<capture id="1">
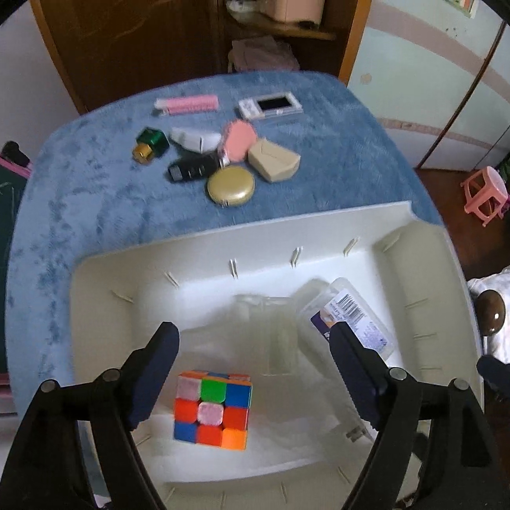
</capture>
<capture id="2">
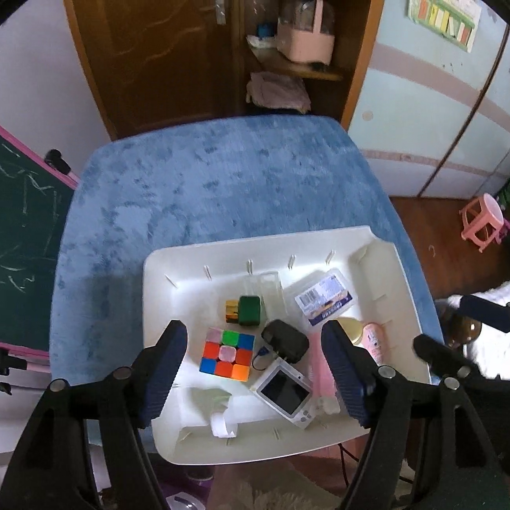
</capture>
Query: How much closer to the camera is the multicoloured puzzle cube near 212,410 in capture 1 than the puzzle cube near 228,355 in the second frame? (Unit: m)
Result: 0.102 m
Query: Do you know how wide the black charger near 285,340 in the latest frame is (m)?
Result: roughly 0.039 m
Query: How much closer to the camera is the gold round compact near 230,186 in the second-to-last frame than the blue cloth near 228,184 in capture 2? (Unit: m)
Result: 0.164 m
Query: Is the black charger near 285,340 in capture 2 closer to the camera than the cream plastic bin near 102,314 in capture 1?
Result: no
